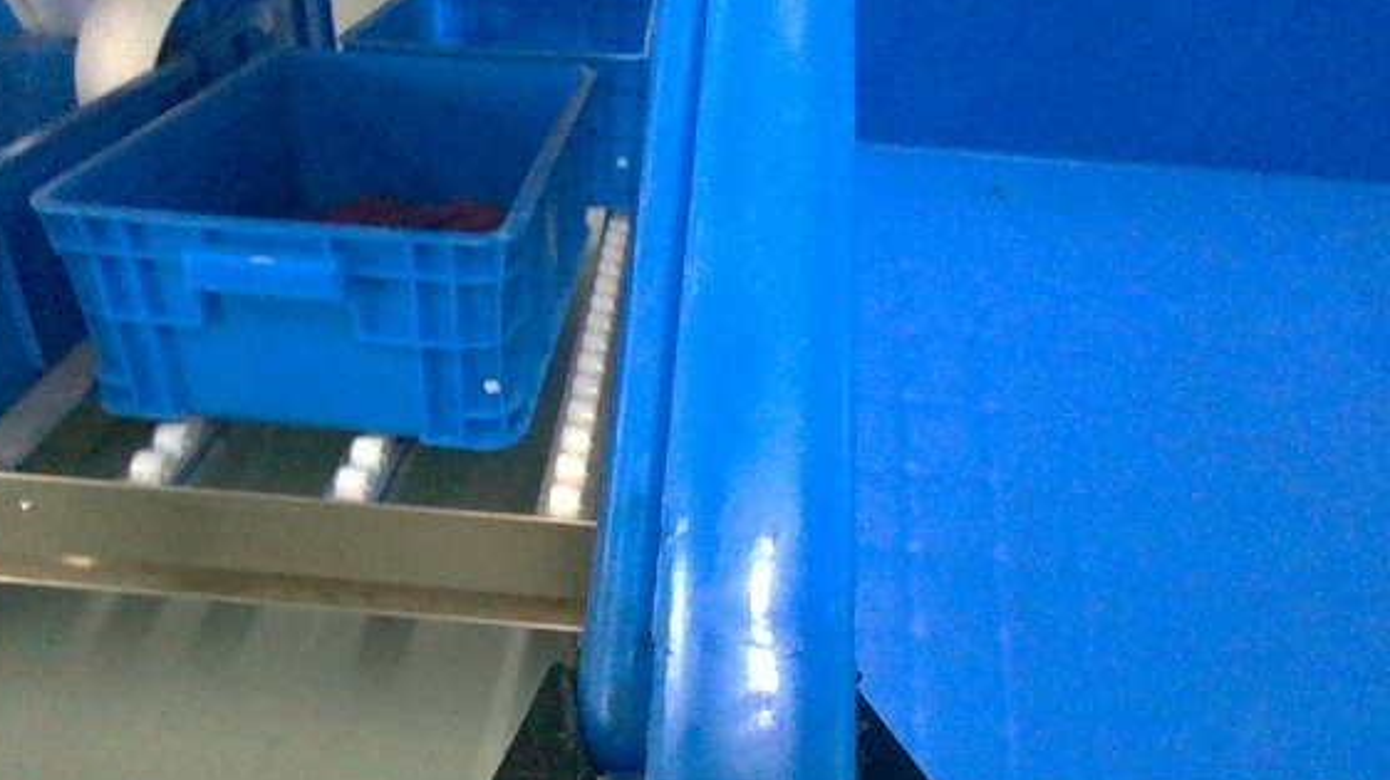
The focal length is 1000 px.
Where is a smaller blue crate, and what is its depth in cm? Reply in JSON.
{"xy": [236, 305], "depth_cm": 65.9}
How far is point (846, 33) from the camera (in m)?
0.109
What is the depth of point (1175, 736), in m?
0.231
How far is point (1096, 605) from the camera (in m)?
0.244
